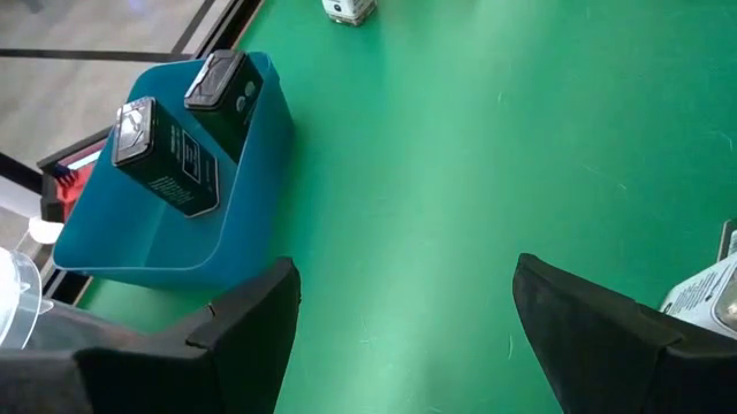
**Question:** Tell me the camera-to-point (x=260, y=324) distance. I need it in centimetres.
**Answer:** It's about 7.5 centimeters away.

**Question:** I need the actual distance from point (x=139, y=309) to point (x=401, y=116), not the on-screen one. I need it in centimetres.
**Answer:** The distance is about 26.9 centimeters.

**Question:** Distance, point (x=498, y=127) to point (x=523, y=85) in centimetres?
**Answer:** About 4.8 centimeters, straight-line.

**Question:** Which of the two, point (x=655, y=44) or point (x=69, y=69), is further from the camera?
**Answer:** It's point (x=69, y=69).

